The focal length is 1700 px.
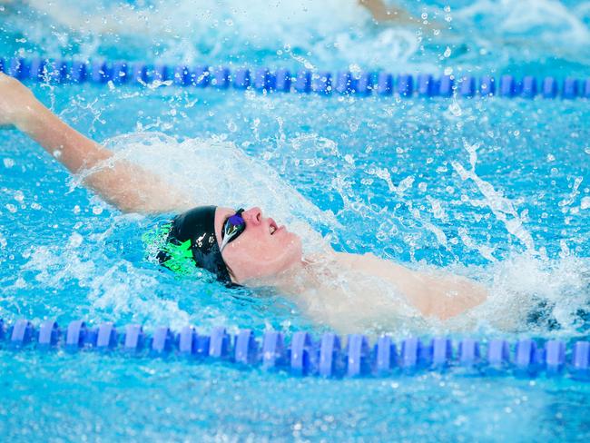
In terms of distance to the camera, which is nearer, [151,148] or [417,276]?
[417,276]

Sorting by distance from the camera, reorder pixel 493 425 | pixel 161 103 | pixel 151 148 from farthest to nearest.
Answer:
1. pixel 161 103
2. pixel 151 148
3. pixel 493 425

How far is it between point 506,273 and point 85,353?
1361 millimetres

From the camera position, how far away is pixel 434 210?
6371 mm

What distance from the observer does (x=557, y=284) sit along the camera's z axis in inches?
198

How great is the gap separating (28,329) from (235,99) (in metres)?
3.48

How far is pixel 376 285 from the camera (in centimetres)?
494

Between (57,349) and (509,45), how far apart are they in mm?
4836

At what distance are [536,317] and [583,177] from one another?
2.09 metres

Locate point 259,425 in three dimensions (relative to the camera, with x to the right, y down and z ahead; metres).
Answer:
(-0.08, 0.48, 4.00)

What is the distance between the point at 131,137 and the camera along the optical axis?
6801 millimetres

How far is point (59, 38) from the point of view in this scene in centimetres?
908

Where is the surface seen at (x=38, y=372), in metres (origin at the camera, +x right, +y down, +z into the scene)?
(-0.68, 0.40, 4.54)

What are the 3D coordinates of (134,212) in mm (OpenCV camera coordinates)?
(-520, -28, 5516)

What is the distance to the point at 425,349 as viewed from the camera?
4477mm

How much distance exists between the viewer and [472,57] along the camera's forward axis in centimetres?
887

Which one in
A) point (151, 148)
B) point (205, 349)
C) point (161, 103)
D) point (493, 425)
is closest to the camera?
point (493, 425)

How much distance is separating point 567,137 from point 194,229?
2.91 metres

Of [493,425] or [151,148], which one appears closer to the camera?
[493,425]

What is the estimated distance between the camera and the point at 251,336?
4.62m

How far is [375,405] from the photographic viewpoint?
4176 mm

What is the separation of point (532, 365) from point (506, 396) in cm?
27

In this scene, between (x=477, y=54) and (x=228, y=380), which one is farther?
(x=477, y=54)
